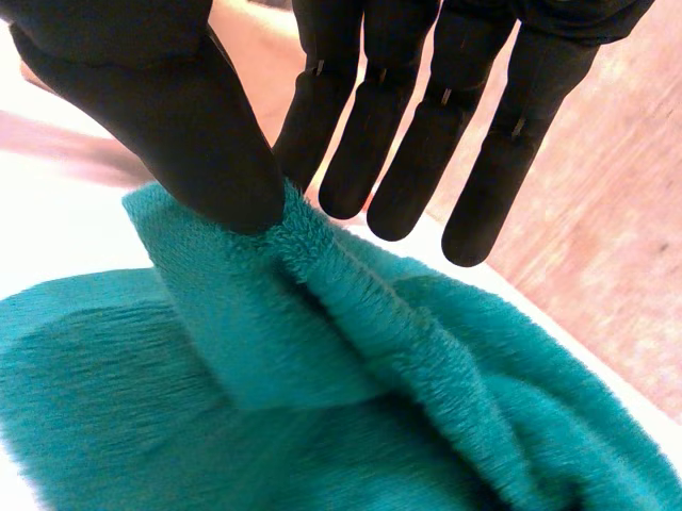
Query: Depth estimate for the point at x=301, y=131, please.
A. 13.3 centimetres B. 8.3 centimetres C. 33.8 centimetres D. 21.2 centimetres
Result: A
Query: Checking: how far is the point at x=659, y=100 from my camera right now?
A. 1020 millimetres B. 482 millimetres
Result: B
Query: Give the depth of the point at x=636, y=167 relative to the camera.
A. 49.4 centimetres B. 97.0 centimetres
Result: A
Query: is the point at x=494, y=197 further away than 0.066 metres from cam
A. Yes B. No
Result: A
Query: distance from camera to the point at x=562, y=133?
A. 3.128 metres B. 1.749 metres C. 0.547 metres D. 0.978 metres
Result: C
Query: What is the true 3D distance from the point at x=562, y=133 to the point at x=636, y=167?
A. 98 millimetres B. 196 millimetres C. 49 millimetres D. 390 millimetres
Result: A
